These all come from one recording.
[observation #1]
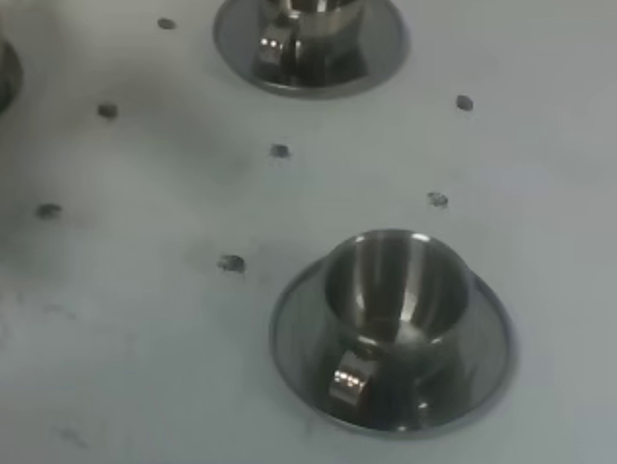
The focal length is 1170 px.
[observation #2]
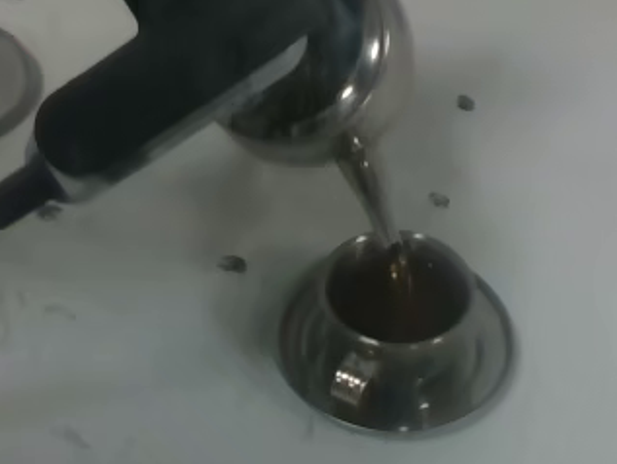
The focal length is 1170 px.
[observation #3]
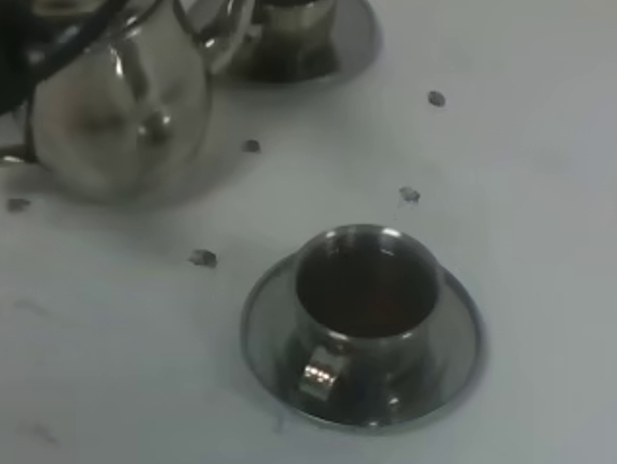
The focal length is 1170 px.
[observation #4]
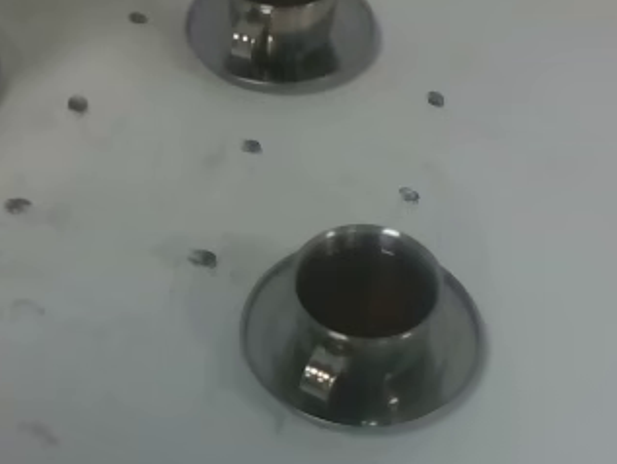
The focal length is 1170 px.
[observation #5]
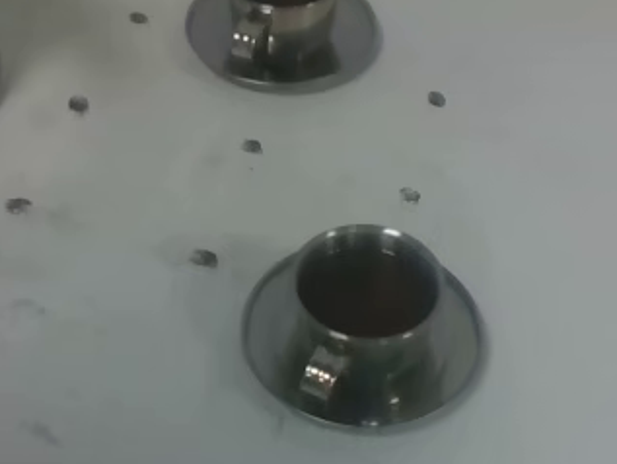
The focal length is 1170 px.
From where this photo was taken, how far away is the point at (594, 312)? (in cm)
approximately 48.2 centimetres
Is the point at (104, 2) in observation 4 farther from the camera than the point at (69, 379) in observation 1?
yes
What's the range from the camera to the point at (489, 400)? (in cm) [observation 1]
approximately 44.8 centimetres
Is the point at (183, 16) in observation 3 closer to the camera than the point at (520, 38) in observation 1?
yes
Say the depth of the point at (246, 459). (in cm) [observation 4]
approximately 42.4 centimetres
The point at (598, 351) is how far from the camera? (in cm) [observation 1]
approximately 46.7 centimetres
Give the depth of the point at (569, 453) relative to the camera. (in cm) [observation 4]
approximately 43.2 centimetres
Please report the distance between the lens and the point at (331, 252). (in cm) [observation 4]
approximately 45.3 centimetres
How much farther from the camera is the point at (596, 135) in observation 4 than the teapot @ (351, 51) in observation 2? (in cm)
19.9 centimetres
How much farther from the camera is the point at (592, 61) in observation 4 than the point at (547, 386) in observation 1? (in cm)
14.9 centimetres
